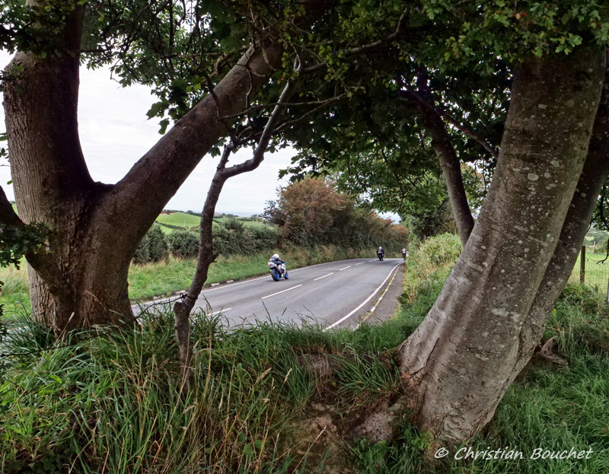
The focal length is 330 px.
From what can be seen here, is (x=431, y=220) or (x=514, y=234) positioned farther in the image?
(x=431, y=220)

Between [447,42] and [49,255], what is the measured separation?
118 inches

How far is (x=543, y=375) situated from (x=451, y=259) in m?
7.37

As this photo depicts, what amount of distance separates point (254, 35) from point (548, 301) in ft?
10.0

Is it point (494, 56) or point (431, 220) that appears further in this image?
point (431, 220)

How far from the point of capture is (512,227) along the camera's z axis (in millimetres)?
2434

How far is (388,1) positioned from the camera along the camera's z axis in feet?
7.59

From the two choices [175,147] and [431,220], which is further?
[431,220]

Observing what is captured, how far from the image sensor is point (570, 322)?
488 centimetres

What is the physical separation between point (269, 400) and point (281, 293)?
9.81m

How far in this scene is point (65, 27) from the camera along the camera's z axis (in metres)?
2.39

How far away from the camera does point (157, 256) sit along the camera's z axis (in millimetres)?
14375

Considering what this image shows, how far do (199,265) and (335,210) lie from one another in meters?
25.2

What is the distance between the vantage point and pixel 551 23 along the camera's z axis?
5.13 ft

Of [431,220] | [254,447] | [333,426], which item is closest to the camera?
[254,447]

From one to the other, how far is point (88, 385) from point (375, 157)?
534 centimetres

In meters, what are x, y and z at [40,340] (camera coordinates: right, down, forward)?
(-2.13, 0.84, 2.68)

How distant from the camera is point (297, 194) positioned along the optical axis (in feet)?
76.6

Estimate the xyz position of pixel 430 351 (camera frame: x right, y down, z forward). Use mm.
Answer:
(1088, 993, 2857)

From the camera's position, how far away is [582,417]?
347cm

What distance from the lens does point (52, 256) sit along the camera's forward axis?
246cm

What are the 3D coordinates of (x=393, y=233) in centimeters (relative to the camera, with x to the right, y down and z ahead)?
(1204, -52, 4491)

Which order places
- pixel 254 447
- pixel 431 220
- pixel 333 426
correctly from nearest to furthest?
pixel 254 447, pixel 333 426, pixel 431 220
